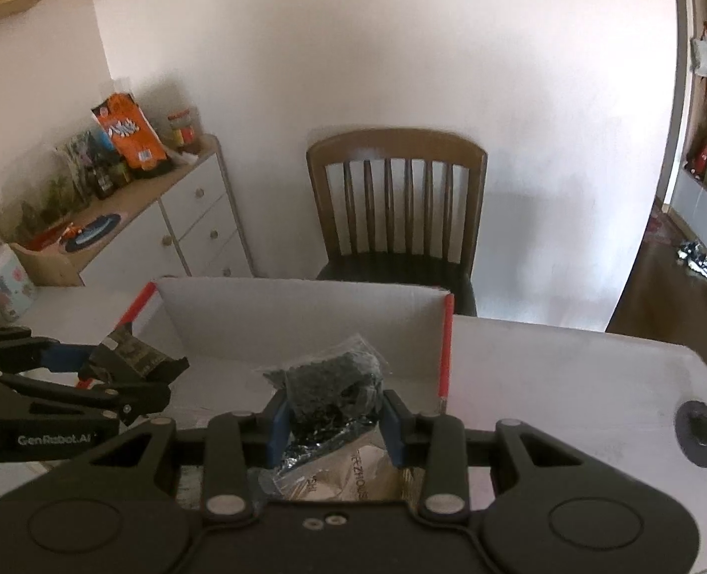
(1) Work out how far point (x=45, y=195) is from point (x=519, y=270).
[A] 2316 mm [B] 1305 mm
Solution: B
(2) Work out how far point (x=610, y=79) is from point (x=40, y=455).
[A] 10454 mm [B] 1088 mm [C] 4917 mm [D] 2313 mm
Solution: B
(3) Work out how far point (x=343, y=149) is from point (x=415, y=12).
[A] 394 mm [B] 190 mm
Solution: A
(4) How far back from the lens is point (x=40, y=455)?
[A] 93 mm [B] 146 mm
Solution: A
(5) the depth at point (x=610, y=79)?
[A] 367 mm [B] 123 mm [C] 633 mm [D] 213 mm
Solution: C
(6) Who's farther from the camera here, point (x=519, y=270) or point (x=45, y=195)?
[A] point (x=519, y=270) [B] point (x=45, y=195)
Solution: A
